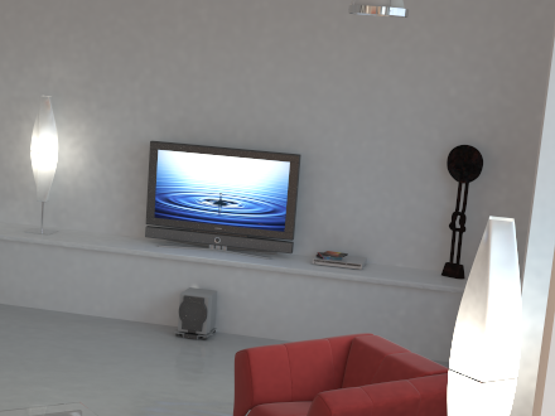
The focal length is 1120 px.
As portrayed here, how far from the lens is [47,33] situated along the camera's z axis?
407 inches

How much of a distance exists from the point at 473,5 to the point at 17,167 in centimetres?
441

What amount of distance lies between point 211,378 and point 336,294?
5.28 feet

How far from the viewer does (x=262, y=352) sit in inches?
263

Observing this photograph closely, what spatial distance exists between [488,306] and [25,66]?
655cm

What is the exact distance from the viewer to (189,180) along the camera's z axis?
9975 millimetres

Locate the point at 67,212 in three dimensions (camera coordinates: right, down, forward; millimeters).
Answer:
(-1981, 43, 10503)

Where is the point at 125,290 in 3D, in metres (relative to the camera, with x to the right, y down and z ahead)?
(-1.35, 0.73, 9.84)

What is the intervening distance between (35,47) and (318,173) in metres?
2.87

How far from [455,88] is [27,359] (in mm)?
4230

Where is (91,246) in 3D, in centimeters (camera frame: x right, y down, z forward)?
(-164, 34, 980)

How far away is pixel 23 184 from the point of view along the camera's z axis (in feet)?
34.7

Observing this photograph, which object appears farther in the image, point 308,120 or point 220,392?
point 308,120

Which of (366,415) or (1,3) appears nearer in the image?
(366,415)

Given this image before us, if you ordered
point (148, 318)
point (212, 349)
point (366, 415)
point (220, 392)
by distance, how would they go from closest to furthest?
point (366, 415) < point (220, 392) < point (212, 349) < point (148, 318)

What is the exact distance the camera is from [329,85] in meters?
9.86

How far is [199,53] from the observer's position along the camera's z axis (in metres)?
10.1

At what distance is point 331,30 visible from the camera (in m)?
9.80

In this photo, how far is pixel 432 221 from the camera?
9.82 metres

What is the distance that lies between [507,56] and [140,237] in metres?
3.63

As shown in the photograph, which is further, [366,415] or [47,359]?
[47,359]

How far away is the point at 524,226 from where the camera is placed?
967cm

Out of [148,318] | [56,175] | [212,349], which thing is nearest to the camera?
[212,349]
